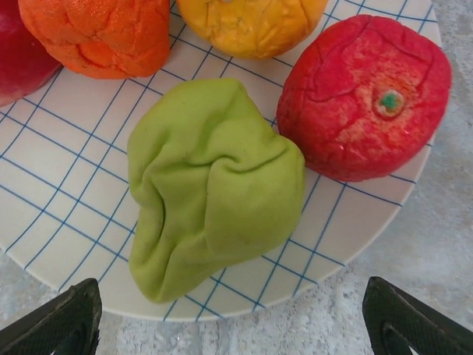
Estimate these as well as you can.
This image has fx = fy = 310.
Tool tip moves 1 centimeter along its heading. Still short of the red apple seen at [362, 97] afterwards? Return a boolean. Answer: True
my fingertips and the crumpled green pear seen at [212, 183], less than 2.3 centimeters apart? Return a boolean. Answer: False
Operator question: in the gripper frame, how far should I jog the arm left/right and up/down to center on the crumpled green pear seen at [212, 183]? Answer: Left 0.6 centimeters, up 3.4 centimeters
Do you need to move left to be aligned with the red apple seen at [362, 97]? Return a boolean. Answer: False
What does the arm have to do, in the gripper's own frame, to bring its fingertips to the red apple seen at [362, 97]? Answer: Right 3.9 centimeters, up 5.6 centimeters, forward 2.5 centimeters
